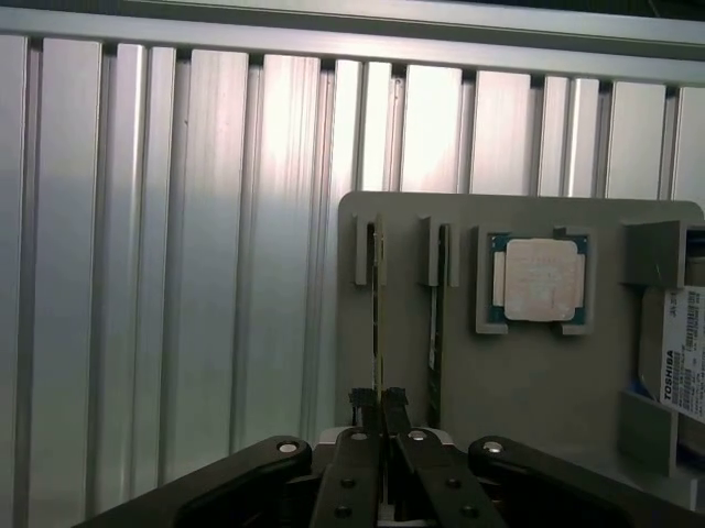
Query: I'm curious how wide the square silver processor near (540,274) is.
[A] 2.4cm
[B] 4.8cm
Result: [B]
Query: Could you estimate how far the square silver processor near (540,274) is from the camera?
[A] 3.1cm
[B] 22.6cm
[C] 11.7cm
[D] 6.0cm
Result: [B]
